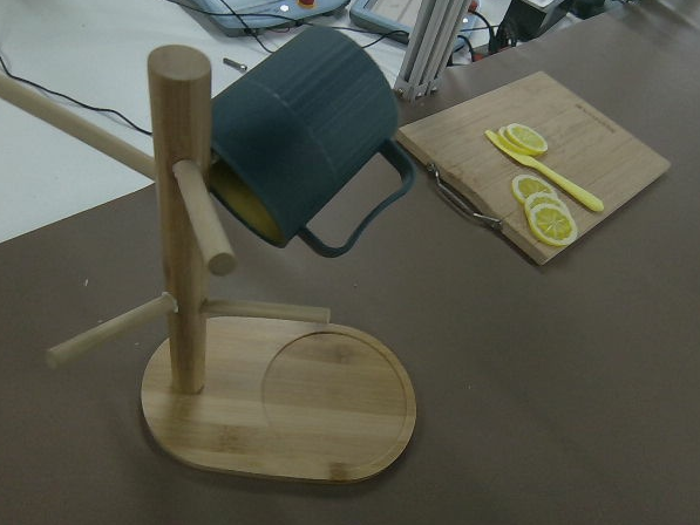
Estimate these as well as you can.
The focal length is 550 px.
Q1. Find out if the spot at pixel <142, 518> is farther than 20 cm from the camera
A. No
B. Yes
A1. B. Yes

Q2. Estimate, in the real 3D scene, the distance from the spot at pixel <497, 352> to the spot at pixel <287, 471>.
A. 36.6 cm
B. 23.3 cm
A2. B. 23.3 cm

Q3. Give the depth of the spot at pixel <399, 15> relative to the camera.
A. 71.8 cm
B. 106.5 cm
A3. B. 106.5 cm

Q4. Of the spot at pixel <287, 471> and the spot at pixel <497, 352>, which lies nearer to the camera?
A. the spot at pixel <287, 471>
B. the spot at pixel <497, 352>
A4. A. the spot at pixel <287, 471>

